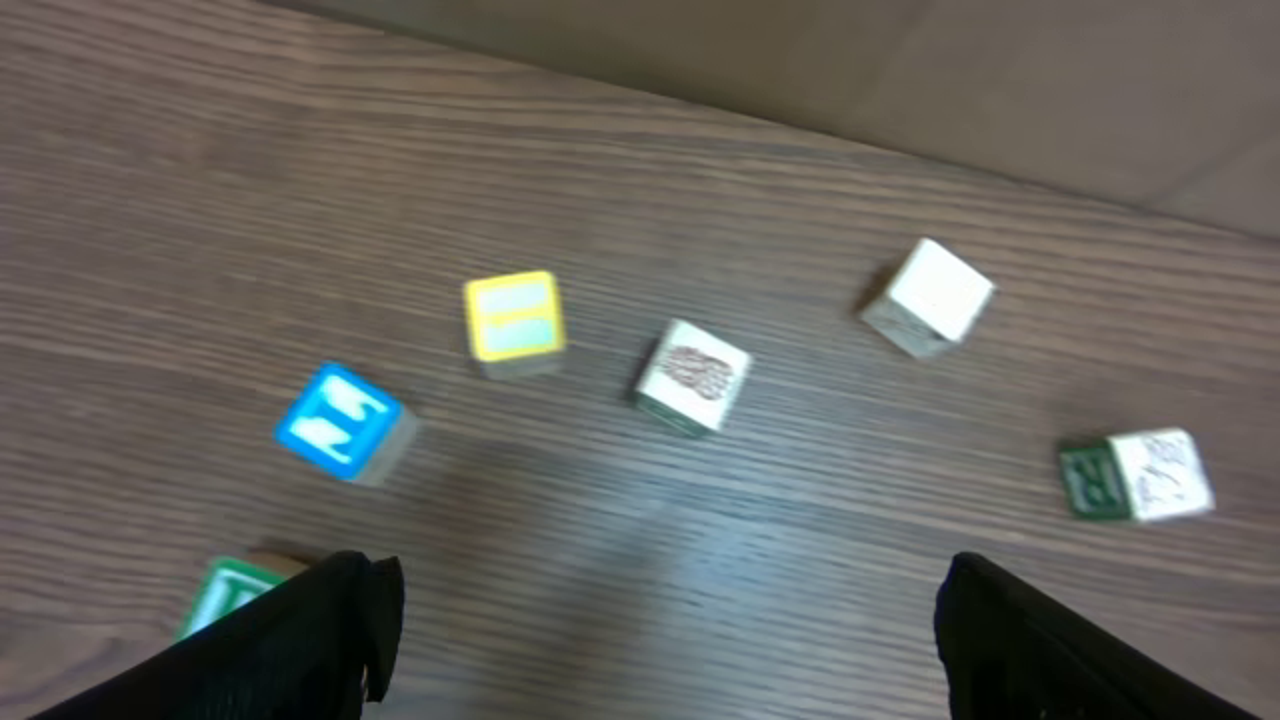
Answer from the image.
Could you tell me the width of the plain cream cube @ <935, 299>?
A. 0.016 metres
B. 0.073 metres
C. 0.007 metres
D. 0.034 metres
D

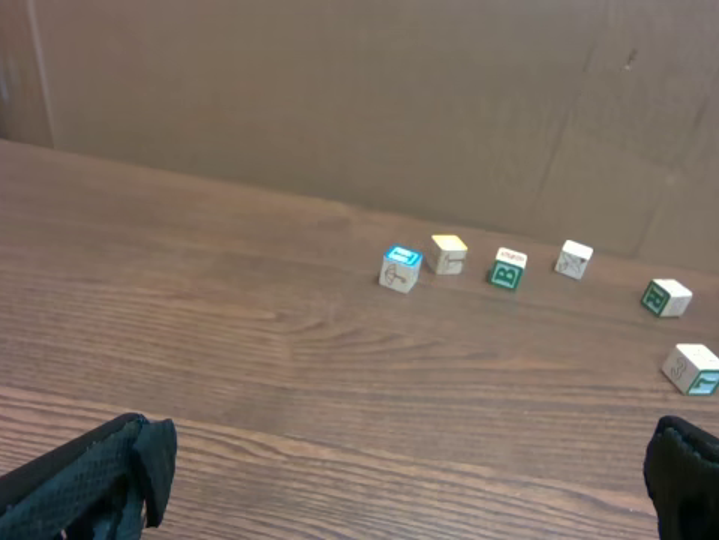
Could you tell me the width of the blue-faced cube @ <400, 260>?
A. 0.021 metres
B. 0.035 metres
B

